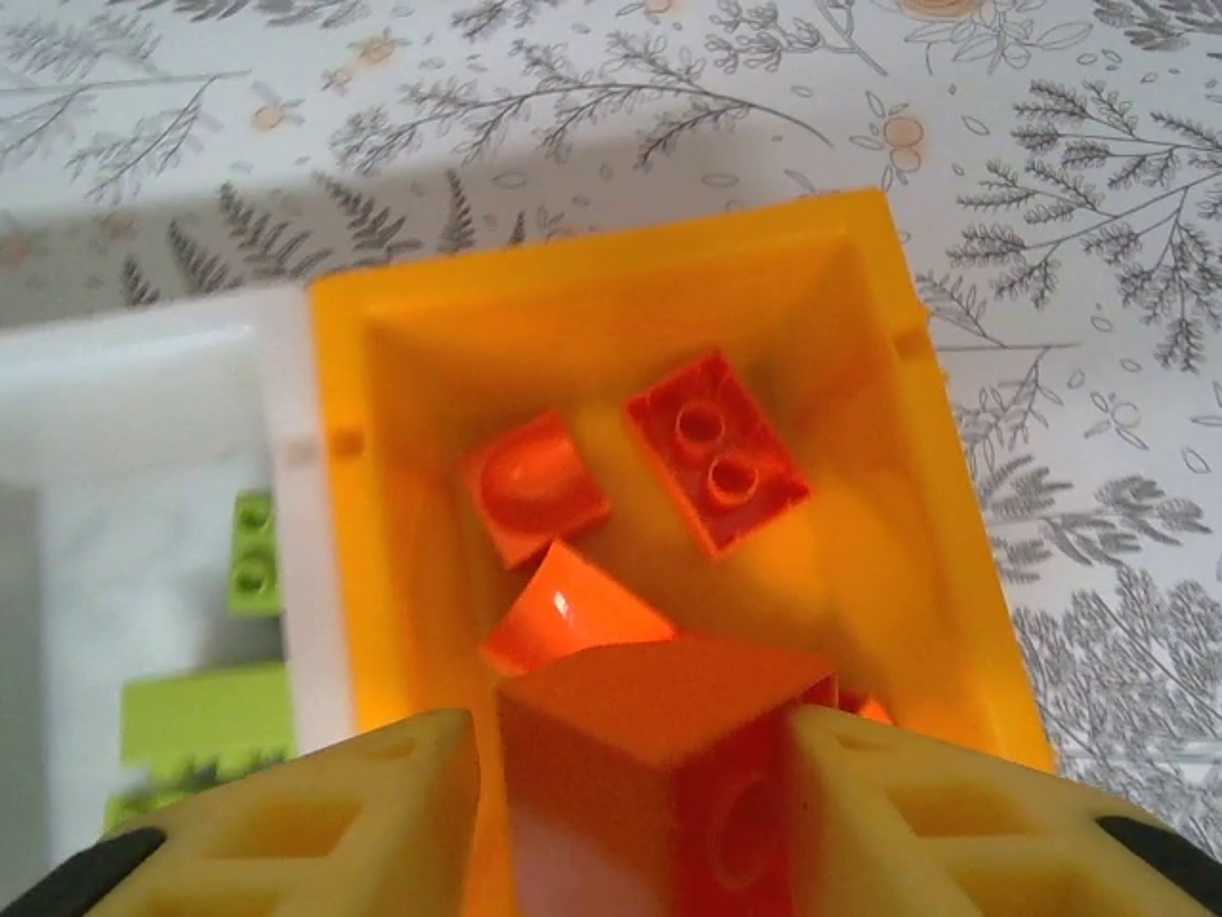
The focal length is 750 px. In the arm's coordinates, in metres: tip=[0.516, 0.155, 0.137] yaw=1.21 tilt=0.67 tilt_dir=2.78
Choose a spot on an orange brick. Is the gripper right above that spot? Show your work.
Orange brick: pixel (642, 746)
Where the gripper would land: (626, 742)
Error right in the picture ≈ 0.002 m
Error up in the picture ≈ 0.002 m
Picture right, in the arm's axes = (cos(yaw), sin(yaw)) = (cos(1.21), sin(1.21)) = (0.353, 0.936)
Picture up, in the arm's axes = (-sin(yaw), cos(yaw)) = (-0.936, 0.353)
Move = error right * picture right + error up * picture up = 0.002 * (0.353, 0.936) + 0.002 * (-0.936, 0.353) = (-0.001, 0.003) m
New position = tip + move = (0.516, 0.155) + (-0.001, 0.003) = (0.515, 0.158) m
Distance to move = sqrt((-0.001)^2 + 0.003^2) = 0.003 m
Lined up (within 0.02 m)? 0.003 < 0.02, so yes
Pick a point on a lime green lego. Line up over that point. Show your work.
Lime green lego: pixel (252, 562)
Where the gripper would land: (626, 742)
Error right in the picture ≈ -0.094 m
Error up in the picture ≈ 0.033 m
Picture right, in the arm's axes = (cos(yaw), sin(yaw)) = (cos(1.21), sin(1.21)) = (0.353, 0.936)
Picture up, in the arm's axes = (-sin(yaw), cos(yaw)) = (-0.936, 0.353)
Move = error right * picture right + error up * picture up = -0.094 * (0.353, 0.936) + 0.033 * (-0.936, 0.353) = (-0.064, -0.076) m
New position = tip + move = (0.516, 0.155) + (-0.064, -0.076) = (0.452, 0.079) m
Distance to move = sqrt((-0.064)^2 + (-0.076)^2) = 0.099 m
Lined up to begin with (within 0.02 m)? 0.099 >= 0.02, so no
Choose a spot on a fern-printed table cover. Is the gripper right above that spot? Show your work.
Fern-printed table cover: pixel (197, 144)
Where the gripper would land: (626, 742)
Error right in the picture ≈ -0.134 m
Error up in the picture ≈ 0.171 m
Picture right, in the arm's axes = (cos(yaw), sin(yaw)) = (cos(1.21), sin(1.21)) = (0.353, 0.936)
Picture up, in the arm's axes = (-sin(yaw), cos(yaw)) = (-0.936, 0.353)
Move = error right * picture right + error up * picture up = -0.134 * (0.353, 0.936) + 0.171 * (-0.936, 0.353) = (-0.207, -0.065) m
New position = tip + move = (0.516, 0.155) + (-0.207, -0.065) = (0.309, 0.090) m
Distance to move = sqrt((-0.207)^2 + (-0.065)^2) = 0.217 m
Lined up (within 0.02 m)? 0.217 >= 0.02, so no
